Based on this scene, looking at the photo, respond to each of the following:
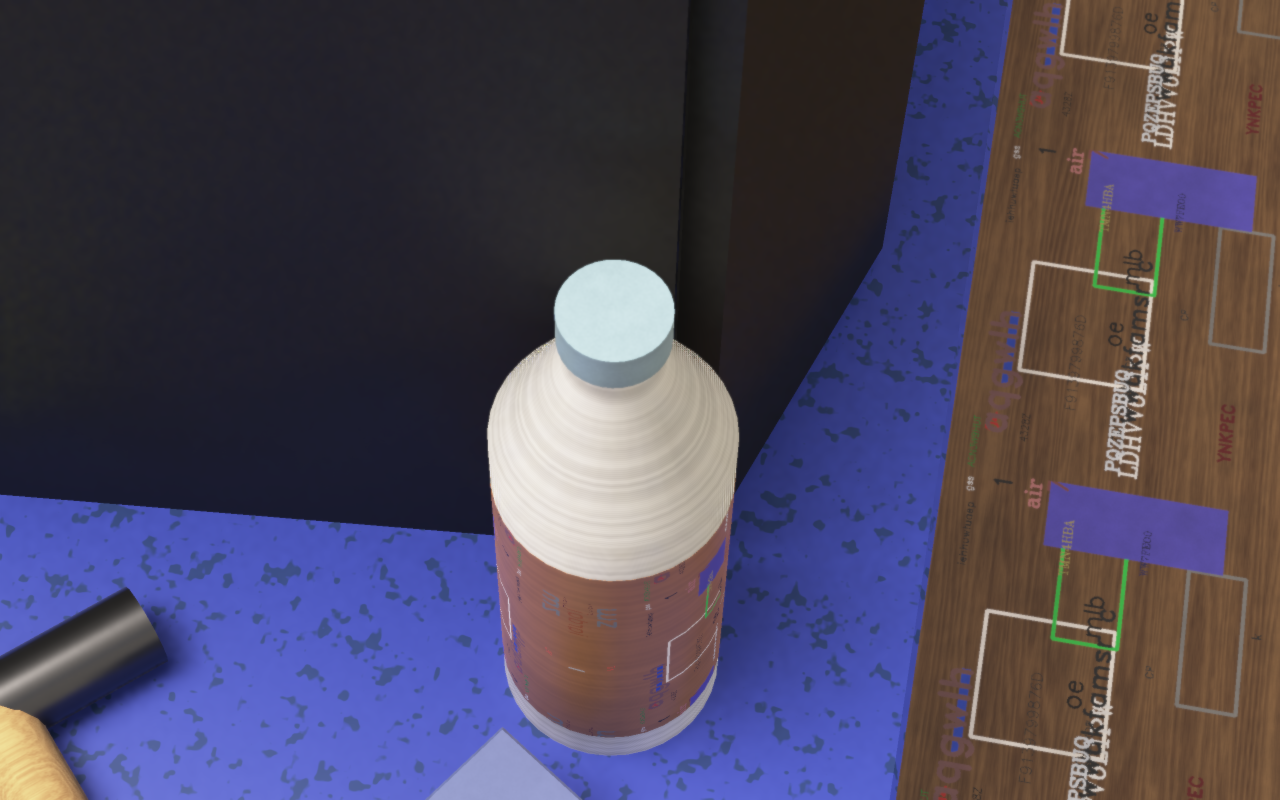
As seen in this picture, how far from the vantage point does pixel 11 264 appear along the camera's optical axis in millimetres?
738

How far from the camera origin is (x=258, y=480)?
2.757 feet

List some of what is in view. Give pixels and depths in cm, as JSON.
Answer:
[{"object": "bottle", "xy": [612, 517], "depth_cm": 69.0}]

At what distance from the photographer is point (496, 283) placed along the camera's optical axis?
72.5 cm

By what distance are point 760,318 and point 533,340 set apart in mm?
73

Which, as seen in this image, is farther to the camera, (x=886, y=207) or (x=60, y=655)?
(x=886, y=207)

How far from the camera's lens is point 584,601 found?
0.727 m

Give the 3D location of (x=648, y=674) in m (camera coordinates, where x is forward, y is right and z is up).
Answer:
(0.772, 0.002, -0.081)

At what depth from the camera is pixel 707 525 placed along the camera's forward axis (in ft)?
2.330

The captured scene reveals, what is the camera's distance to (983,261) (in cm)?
181.4

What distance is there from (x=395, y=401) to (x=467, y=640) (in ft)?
0.312

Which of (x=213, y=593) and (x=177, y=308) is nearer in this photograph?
(x=177, y=308)

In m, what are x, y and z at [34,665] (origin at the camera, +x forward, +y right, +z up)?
(0.806, -0.186, -0.081)

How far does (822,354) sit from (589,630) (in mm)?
189

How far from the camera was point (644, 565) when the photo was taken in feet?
2.322

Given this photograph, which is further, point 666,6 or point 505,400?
point 505,400

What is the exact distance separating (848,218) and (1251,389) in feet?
3.260

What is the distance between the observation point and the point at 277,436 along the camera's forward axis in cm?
81.3
